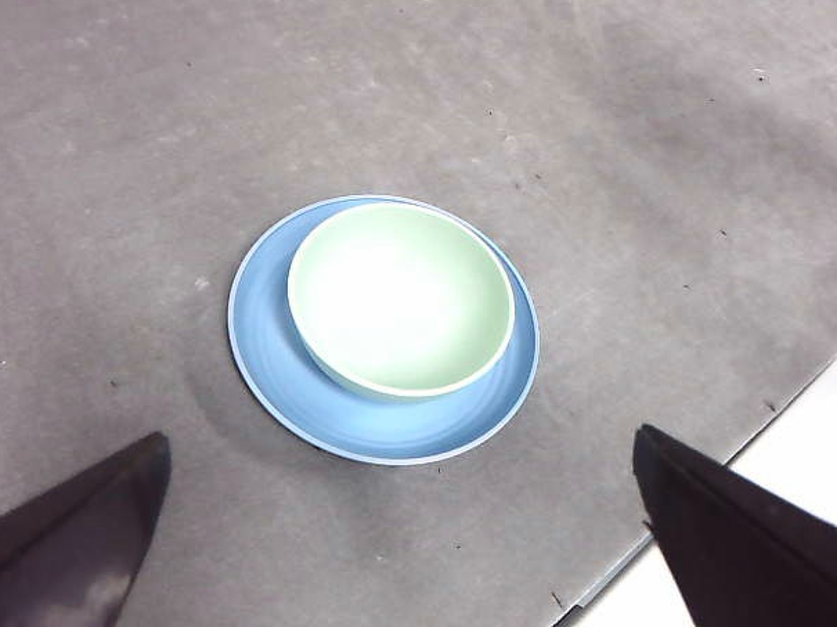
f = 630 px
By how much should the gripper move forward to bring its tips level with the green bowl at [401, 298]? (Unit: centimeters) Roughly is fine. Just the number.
30
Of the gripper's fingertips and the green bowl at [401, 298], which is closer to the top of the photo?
the green bowl at [401, 298]
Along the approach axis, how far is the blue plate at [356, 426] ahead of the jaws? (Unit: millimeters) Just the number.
218
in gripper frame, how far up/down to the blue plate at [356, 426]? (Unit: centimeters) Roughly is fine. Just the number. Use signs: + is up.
-13
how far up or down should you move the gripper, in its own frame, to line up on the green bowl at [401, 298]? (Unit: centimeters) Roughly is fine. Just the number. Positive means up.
-8
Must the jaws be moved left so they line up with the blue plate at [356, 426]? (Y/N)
Y
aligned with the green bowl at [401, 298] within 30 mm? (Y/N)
N
